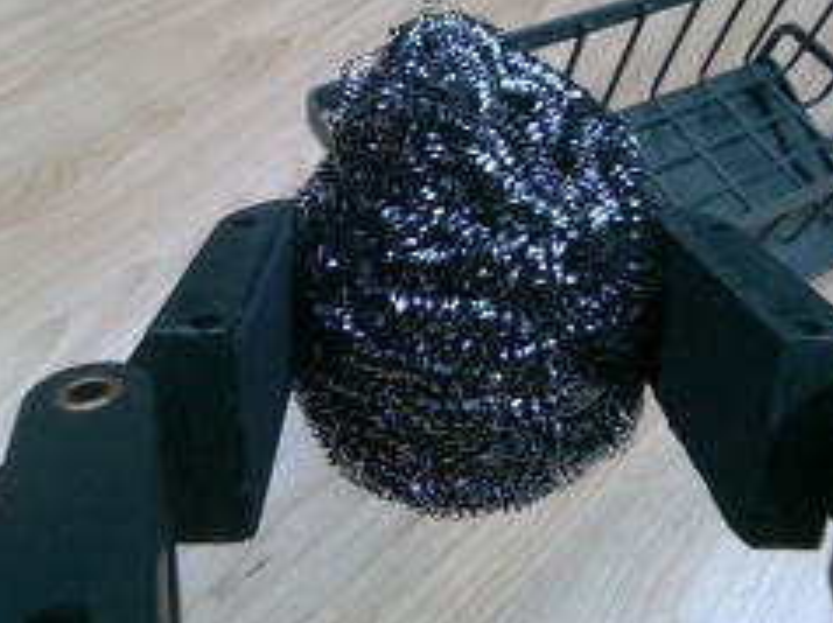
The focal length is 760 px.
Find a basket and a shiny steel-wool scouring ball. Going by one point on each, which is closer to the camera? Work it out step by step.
Basket: pixel (754, 64), depth ≈ 34.0 cm
Shiny steel-wool scouring ball: pixel (481, 267), depth ≈ 8.5 cm
Depths: 8.5 < 34.0
Closer to the camera: shiny steel-wool scouring ball
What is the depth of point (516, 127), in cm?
9.0
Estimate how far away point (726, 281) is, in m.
0.080
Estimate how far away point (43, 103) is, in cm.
34.0
